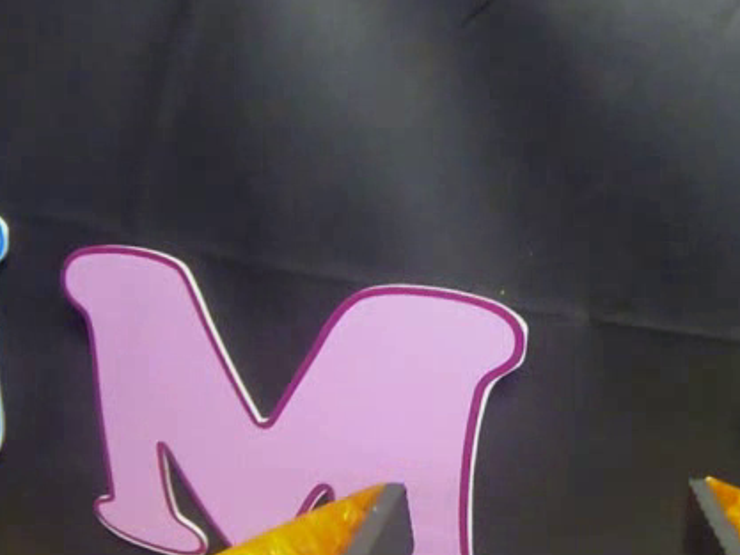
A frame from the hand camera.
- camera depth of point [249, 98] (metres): 0.363
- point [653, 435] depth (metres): 0.322
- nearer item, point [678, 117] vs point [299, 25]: point [678, 117]
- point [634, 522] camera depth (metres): 0.329
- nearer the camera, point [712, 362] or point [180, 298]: point [712, 362]
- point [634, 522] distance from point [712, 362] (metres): 0.140
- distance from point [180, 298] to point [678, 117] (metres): 0.352
